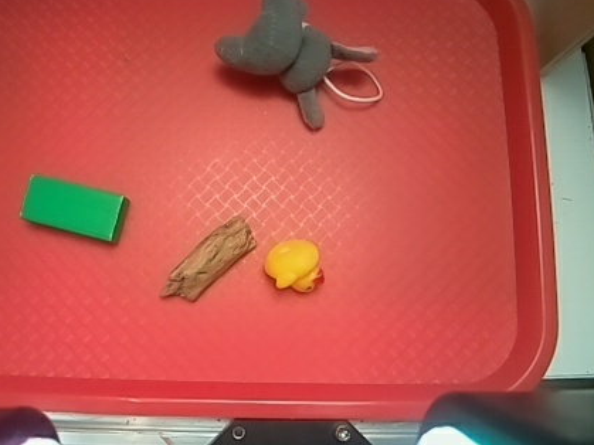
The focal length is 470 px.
Estimate the distance from the camera to the spot at (237, 87). Answer in cm. Digits only. 31.6
Tell me how far into the scene the red tray at pixel (217, 384) sits, measured from the camera. Answer in cm. Digits only. 27.8
Does the photo show a green block? (Y/N) Y
